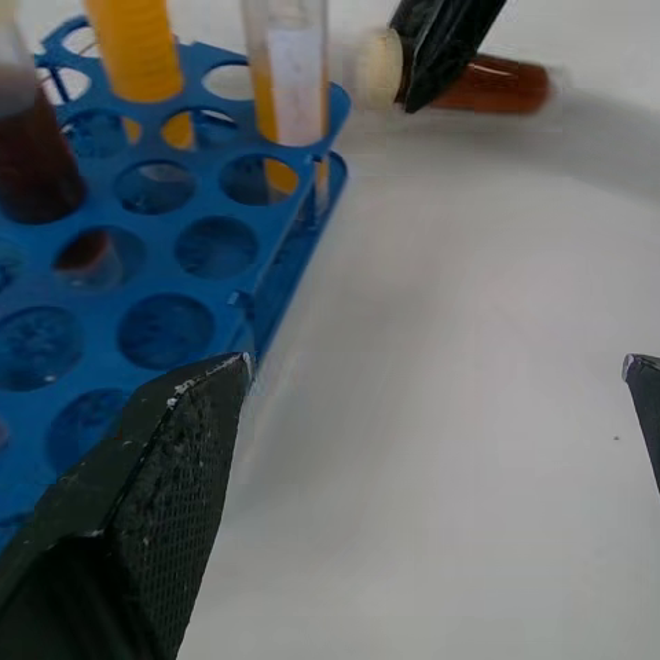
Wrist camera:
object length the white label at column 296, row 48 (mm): 42
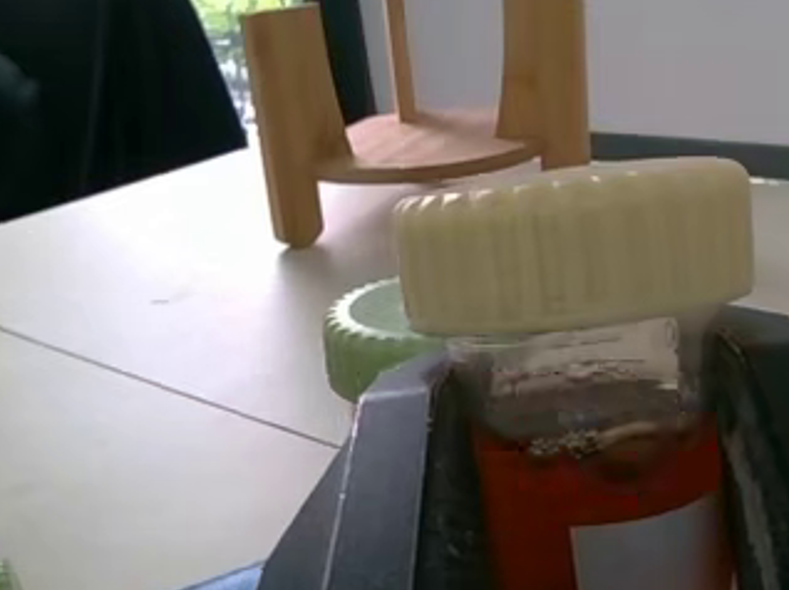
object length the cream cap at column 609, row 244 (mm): 30
